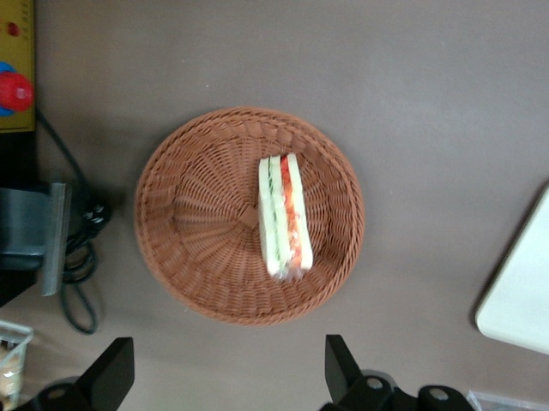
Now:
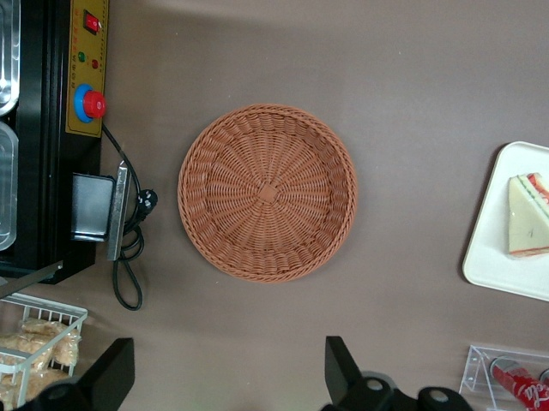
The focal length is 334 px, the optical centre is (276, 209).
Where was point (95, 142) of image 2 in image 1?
[26, 138]
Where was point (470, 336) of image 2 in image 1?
[470, 383]
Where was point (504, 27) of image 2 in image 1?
out of view
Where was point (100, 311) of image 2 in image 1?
[49, 331]
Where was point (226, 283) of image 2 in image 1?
[196, 312]
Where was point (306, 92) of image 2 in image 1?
[311, 89]
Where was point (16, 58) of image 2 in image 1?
out of view
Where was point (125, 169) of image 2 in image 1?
[63, 185]
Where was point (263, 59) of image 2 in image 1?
[256, 37]
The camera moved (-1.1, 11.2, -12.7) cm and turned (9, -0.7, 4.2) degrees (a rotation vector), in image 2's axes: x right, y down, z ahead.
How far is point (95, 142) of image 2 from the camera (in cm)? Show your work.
Same point in image 1: (26, 138)
Lens distortion: small
Without the rotation = (26, 138) rotated by (-9, 0.7, -4.2) degrees = (34, 210)
Disparity in y = 210 − 142 = 68 px
Pixels from centre = 210 − 209 = 1 px
Depth = (focal length × move down − pixels from centre × move ahead) / disparity = (334 × 11.2 − 1 × (-12.7)) / 68 = (3740.8 − (-12.7)) / 68 = 3753.5 / 68 = 55.2 cm
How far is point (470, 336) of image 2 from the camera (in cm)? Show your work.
Same point in image 1: (470, 383)
Lens distortion: small
Without the rotation = (470, 383) rotated by (-9, 0.7, -4.2) degrees = (511, 441)
Disparity in y = 441 − 336 = 105 px
Pixels from centre = 441 − 209 = 232 px
Depth = (focal length × move down − pixels from centre × move ahead) / disparity = (334 × 11.2 − 232 × (-12.7)) / 105 = (3740.8 − (-2946.4)) / 105 = 6687.2 / 105 = 63.7 cm
